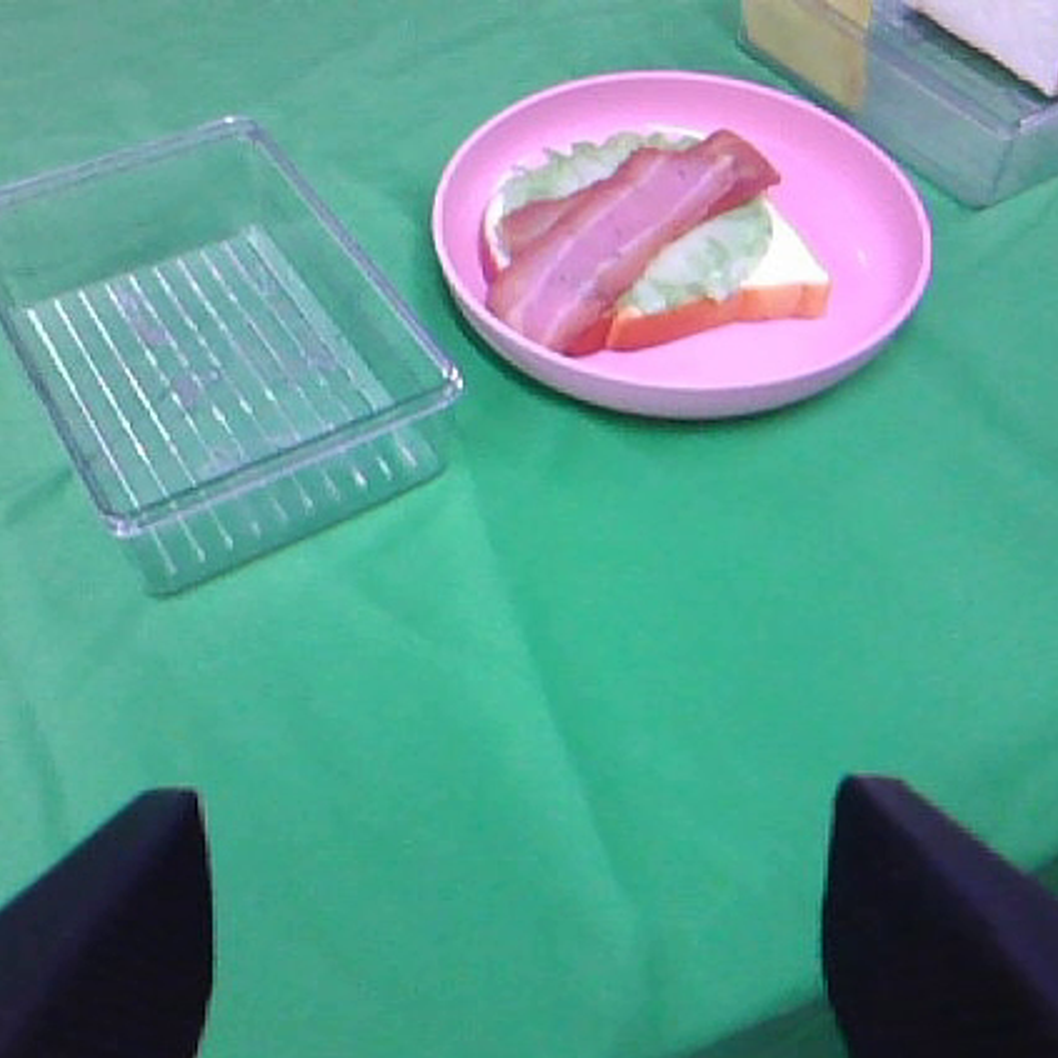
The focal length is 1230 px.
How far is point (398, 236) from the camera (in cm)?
56.3
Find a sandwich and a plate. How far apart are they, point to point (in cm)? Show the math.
Sandwich: at (644, 238), depth ≈ 51.5 cm
Plate: at (844, 193), depth ≈ 56.2 cm
Offset across the image ≈ 10.0 cm
Depth offset = 56.2 - 51.5 = 4.7 cm
Total distance = √(offset across the image² + depth offset²) = √(10.0² + 4.7²) = 11.0 cm
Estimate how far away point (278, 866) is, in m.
0.378
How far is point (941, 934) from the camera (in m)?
0.094
